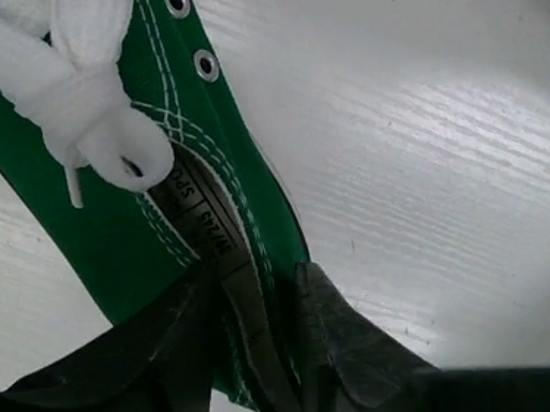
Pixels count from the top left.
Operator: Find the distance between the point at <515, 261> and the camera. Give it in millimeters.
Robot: 215 mm
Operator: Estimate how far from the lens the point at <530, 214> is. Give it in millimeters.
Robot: 212 mm
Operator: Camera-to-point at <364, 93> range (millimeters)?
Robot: 195 mm
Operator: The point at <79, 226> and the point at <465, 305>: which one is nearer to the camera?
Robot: the point at <79, 226>
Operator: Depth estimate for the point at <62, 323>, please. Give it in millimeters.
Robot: 198 mm
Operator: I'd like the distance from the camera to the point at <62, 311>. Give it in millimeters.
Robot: 197 mm
